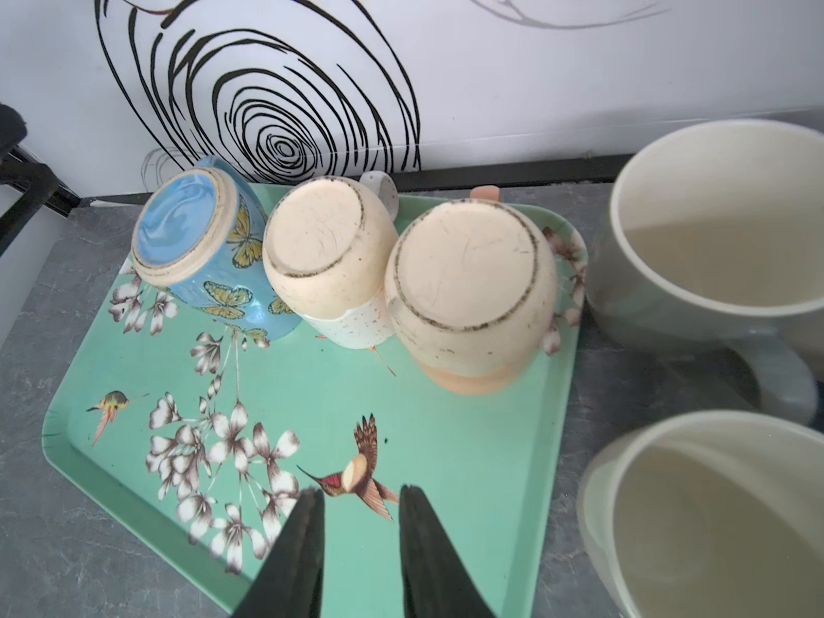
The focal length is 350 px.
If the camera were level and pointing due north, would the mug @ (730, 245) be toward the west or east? east
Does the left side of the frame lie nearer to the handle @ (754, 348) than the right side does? no
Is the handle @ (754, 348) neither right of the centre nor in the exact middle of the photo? no
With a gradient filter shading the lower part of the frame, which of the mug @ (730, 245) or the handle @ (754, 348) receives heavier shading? the handle
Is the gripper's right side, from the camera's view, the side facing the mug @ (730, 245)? yes
